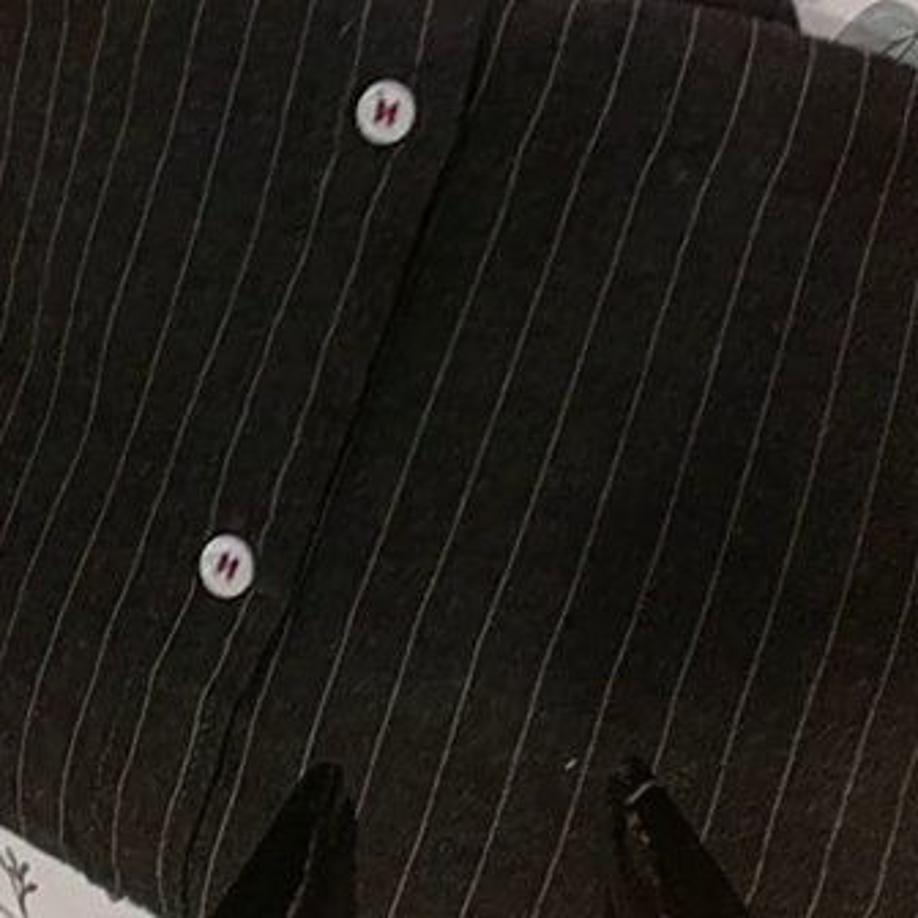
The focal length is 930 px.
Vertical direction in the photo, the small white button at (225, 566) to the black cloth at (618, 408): up.
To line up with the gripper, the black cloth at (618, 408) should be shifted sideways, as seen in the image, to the left.
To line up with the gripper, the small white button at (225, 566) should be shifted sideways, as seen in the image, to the right.
